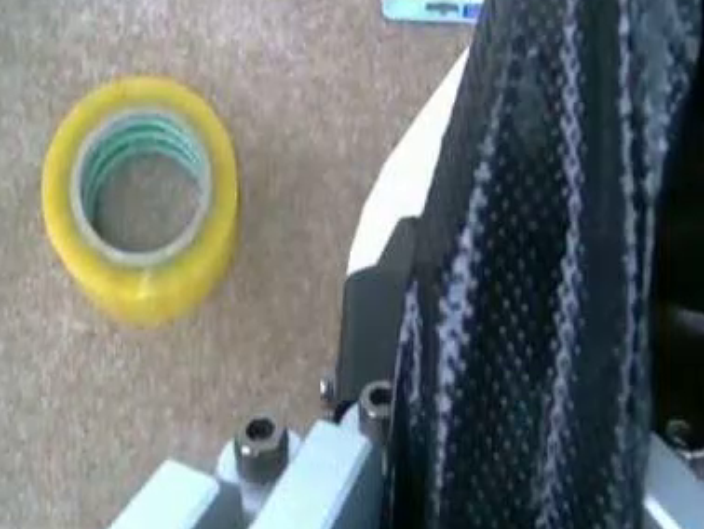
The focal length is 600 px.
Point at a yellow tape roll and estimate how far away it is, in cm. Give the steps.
Position in the image: (138, 116)
Endpoints: (41, 201), (237, 201)
Apparent size = 237 - 41 = 196 px
True size ~ 12.0 cm
Distance from the camera = focal length * true size / apparent size = 600 * 12.0 / 196 = 36.7 cm
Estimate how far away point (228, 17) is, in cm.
48.6
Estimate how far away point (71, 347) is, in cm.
39.0
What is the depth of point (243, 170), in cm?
45.3
